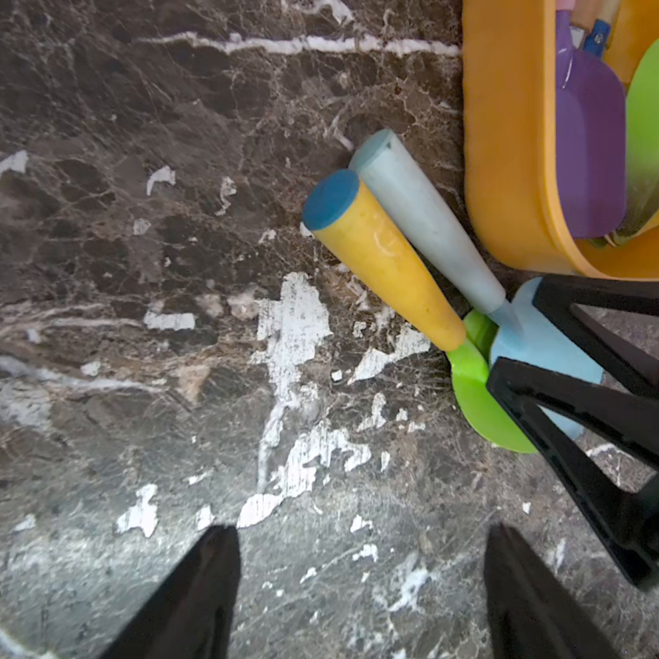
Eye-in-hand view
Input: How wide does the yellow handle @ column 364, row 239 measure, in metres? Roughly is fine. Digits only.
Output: 0.02
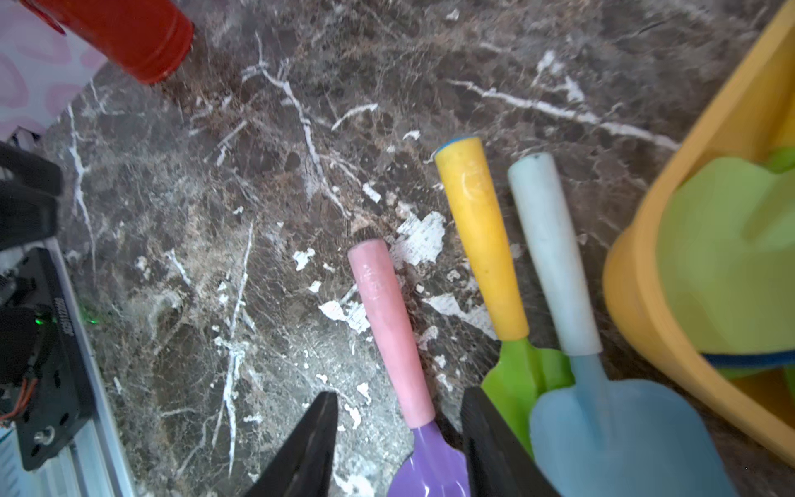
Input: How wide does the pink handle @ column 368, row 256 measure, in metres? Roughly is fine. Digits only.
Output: 0.02
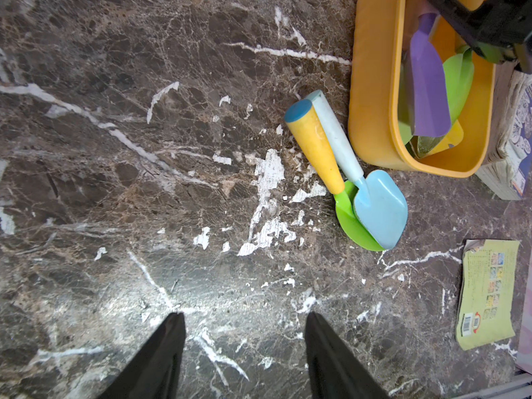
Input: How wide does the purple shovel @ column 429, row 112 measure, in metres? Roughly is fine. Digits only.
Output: 0.04
